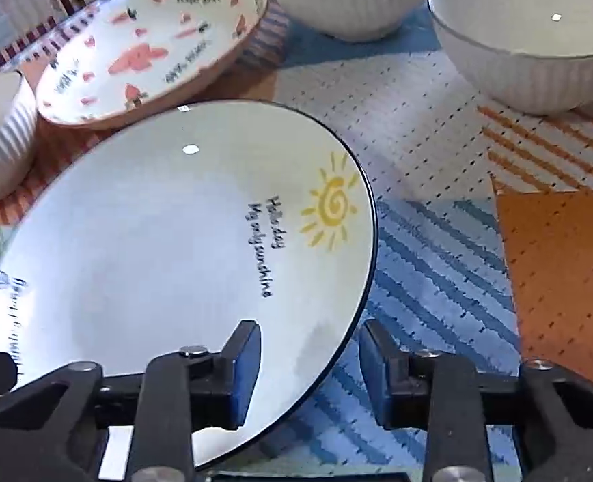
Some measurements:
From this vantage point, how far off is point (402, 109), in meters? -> 0.284 m
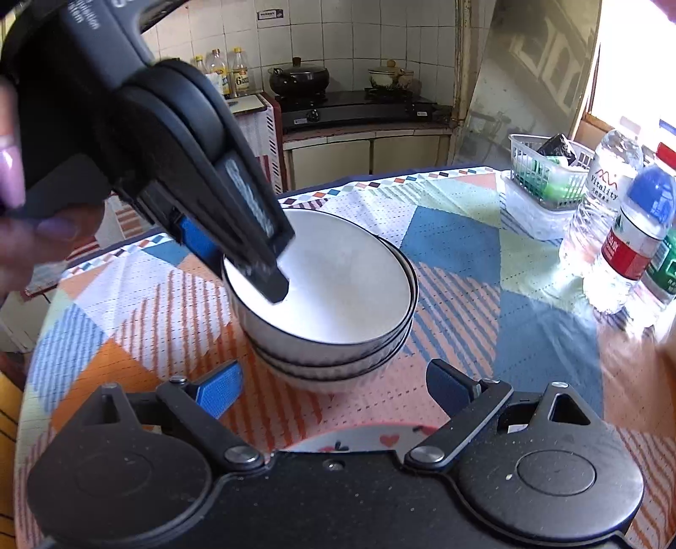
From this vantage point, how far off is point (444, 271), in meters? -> 0.332 m
